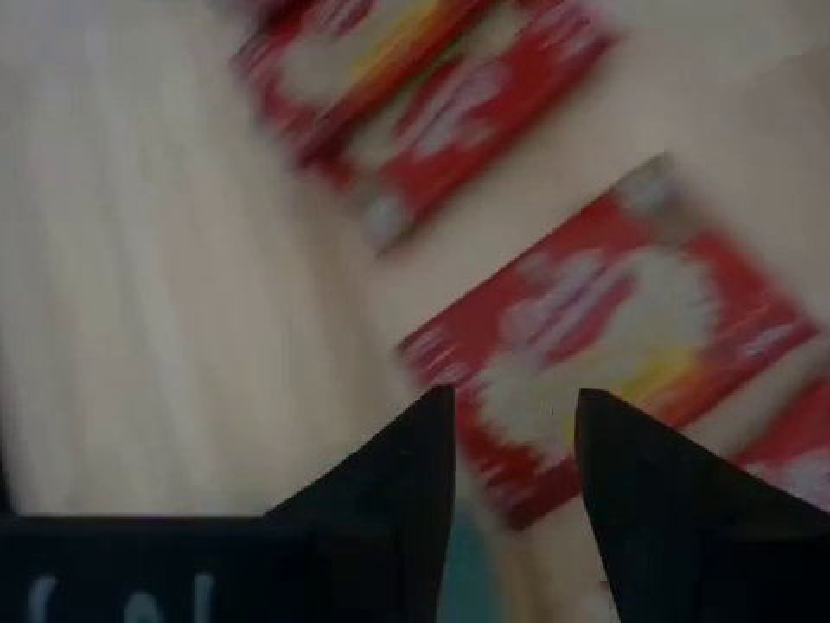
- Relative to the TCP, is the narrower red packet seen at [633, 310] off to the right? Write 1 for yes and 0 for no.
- 1
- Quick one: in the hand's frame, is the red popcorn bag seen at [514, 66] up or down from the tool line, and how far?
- Shift 7.7 cm up to line up.
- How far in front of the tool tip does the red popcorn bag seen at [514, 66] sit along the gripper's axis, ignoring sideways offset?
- Around 20.1 cm to go.
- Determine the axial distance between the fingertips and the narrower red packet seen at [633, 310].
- Around 14.3 cm to go.
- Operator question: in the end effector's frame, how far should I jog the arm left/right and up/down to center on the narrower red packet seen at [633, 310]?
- The gripper should go 6.1 cm right and 2.9 cm down.
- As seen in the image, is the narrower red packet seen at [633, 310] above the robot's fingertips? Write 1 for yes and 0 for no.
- 1.
